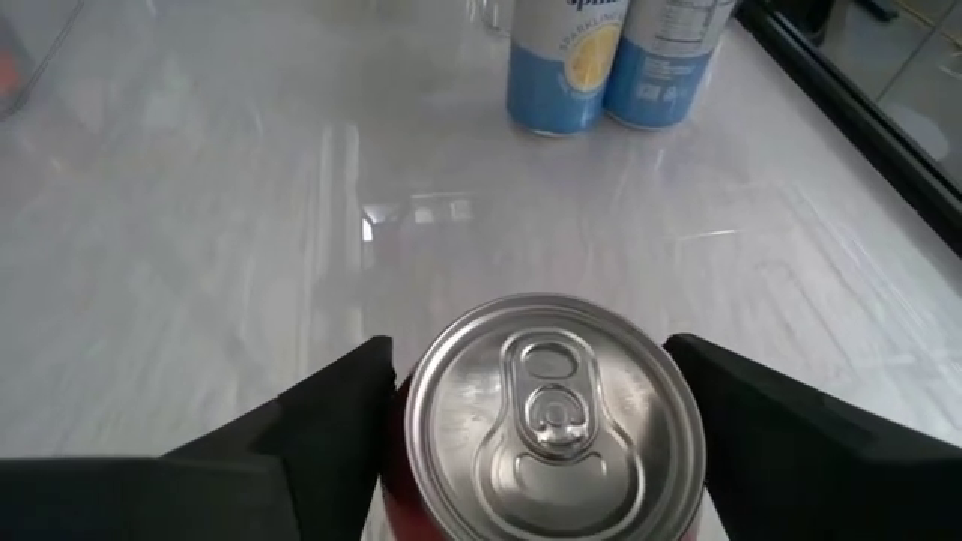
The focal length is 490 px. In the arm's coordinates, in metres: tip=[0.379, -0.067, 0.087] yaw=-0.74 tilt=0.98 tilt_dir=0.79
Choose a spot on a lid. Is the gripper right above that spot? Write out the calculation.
Lid: at (552, 421)
Going straight down, the gripper lands at: (536, 358)
Error right in the picture ≈ 0.000 m
Error up in the picture ≈ -0.021 m
Picture right, in the arm's axes = (cos(yaw), sin(yaw)) = (cos(-0.74), sin(-0.74)) = (0.738, -0.674)
Picture up, in the arm's axes = (-sin(yaw), cos(yaw)) = (0.674, 0.738)
Move = error right × picture right + error up × picture up = 0.000 × (0.738, -0.674) + (-0.021) × (0.674, 0.738) = (-0.014, -0.015) m
Goal = tip + move = (0.379, -0.067) + (-0.014, -0.015) = (0.365, -0.082) m
Length of the move = √((-0.014)² + (-0.015)²) = 0.021 m
Lined up (within 0.02 m)? 0.021 ≥ 0.02, so no
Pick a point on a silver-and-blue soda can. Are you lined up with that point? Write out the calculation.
Silver-and-blue soda can: at (565, 30)
Going straight down, the gripper lands at: (536, 358)
Error right in the picture ≈ 0.032 m
Error up in the picture ≈ 0.205 m
Picture right, in the arm's axes = (cos(yaw), sin(yaw)) = (cos(-0.74), sin(-0.74)) = (0.738, -0.674)
Picture up, in the arm's axes = (-sin(yaw), cos(yaw)) = (0.674, 0.738)
Move = error right × picture right + error up × picture up = 0.032 × (0.738, -0.674) + 0.205 × (0.674, 0.738) = (0.162, 0.130) m
Goal = tip + move = (0.379, -0.067) + (0.162, 0.130) = (0.541, 0.063) m
Length of the move = √(0.162² + 0.130²) = 0.208 m
Lined up (within 0.02 m)? 0.208 ≥ 0.02, so no
